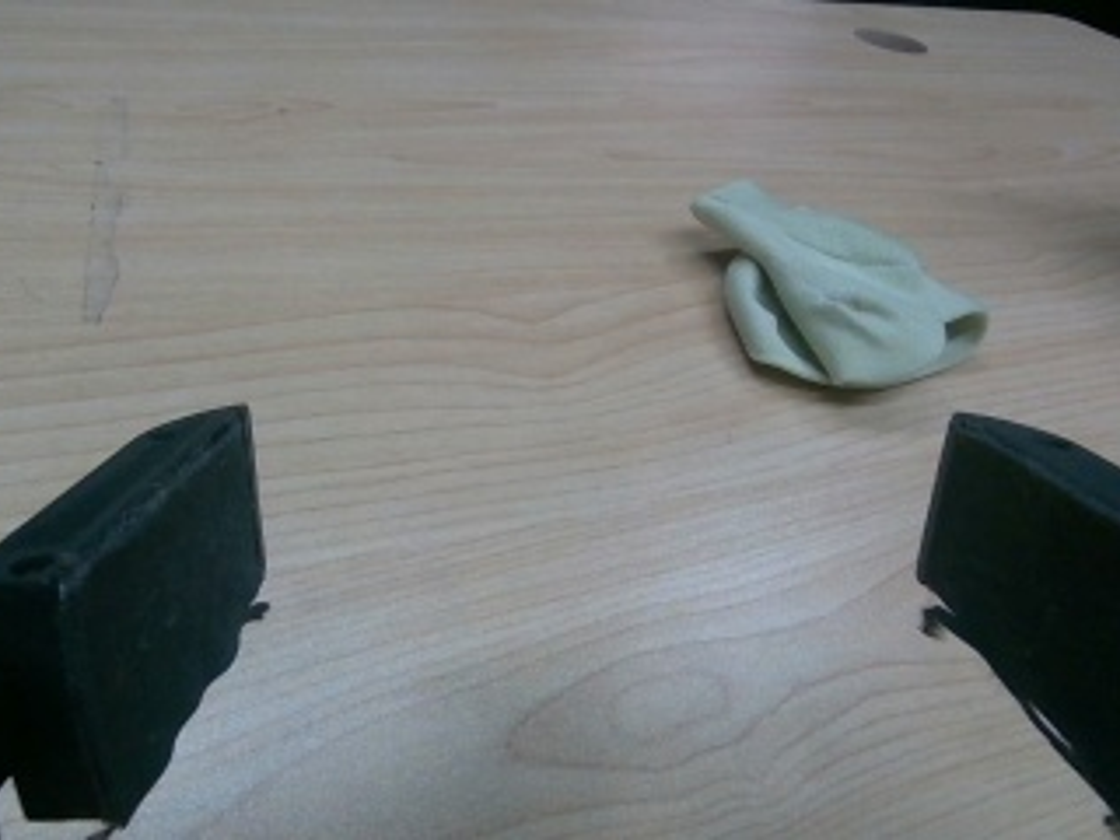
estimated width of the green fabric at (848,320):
80 mm
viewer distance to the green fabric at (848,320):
209 mm
